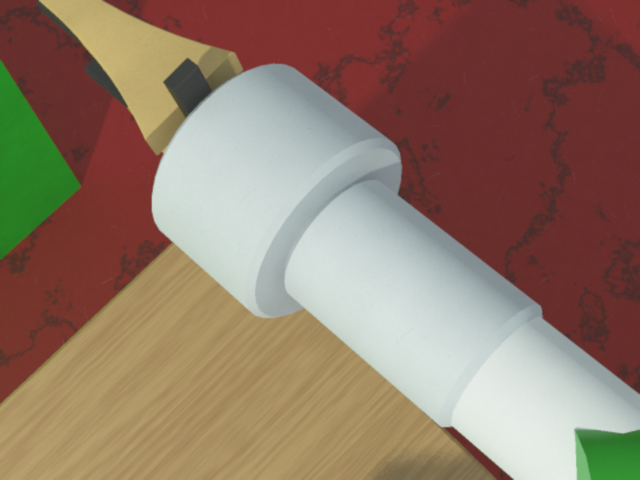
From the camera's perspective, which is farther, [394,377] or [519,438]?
[394,377]

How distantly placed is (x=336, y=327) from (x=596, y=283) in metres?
1.05

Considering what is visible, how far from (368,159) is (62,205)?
105.9 cm

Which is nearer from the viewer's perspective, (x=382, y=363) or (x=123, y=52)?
(x=382, y=363)

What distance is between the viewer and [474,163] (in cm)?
140.5

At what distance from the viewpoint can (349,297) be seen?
36.0 cm

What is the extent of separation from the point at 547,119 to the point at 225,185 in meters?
1.11

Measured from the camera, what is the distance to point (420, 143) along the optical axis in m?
1.41

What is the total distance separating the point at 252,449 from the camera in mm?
579

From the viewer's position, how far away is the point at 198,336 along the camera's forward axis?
0.59m

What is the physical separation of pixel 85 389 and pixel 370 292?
0.27 m

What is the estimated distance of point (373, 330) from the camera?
0.36 meters

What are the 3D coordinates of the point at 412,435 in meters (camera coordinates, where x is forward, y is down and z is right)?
(0.582, 0.101, 0.048)

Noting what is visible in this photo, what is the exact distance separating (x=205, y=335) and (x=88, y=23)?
22.6 cm

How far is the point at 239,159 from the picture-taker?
36.7 cm

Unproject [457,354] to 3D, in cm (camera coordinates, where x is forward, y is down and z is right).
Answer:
(34.2, 3.5, 4.2)

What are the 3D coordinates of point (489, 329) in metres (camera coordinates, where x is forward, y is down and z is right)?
(0.342, 0.027, 0.052)

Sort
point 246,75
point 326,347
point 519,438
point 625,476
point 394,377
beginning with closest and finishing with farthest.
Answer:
point 625,476
point 519,438
point 394,377
point 246,75
point 326,347

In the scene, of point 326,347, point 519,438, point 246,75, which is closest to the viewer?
point 519,438

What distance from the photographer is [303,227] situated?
1.219 ft

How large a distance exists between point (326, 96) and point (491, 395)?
121mm

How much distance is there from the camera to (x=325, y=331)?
59.5 cm
